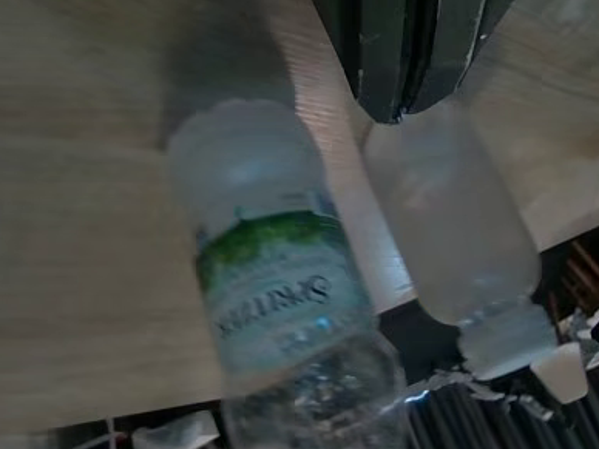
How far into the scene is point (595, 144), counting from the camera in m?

I'd estimate 0.372 meters.

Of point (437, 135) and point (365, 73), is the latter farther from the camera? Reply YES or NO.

NO

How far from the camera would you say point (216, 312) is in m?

0.217 meters from the camera.

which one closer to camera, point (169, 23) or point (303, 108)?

Point (169, 23), by the look of it.

